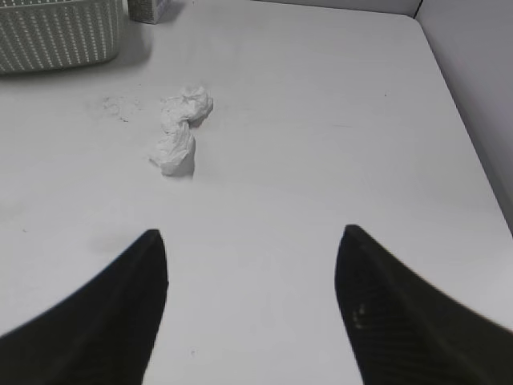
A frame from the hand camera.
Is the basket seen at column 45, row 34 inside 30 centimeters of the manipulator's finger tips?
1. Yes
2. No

2

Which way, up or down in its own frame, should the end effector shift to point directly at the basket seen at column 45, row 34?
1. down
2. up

2

